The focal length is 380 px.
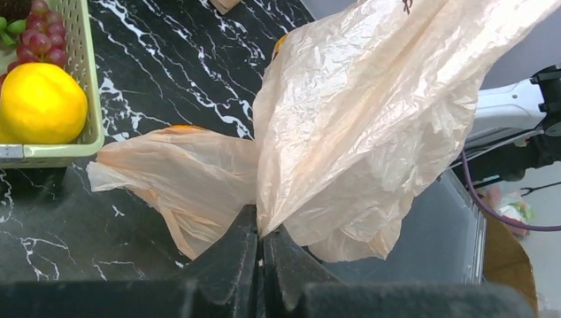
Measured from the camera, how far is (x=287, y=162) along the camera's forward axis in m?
0.135

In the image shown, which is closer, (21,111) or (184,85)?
(21,111)

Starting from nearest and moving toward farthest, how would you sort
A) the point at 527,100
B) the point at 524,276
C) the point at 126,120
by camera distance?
the point at 126,120 → the point at 527,100 → the point at 524,276

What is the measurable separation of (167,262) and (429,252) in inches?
23.96

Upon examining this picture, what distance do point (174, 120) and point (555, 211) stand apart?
3030 mm

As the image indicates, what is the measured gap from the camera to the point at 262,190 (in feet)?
0.420

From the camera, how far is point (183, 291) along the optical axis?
36 millimetres

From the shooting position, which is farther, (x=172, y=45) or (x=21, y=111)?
(x=172, y=45)

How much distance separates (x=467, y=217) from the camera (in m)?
1.023

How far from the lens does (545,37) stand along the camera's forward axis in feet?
2.423

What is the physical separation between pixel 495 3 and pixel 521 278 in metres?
1.432

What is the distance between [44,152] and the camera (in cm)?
30.0

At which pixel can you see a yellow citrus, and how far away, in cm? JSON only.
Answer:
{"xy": [39, 103], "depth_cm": 29.3}

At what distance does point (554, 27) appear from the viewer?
723 mm

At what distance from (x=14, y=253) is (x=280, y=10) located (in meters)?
0.607

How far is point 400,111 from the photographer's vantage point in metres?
0.143

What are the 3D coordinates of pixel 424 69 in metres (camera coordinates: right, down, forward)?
(0.055, -0.034, 0.149)

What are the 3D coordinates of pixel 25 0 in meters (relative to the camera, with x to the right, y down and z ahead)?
(-0.247, -0.153, 0.360)
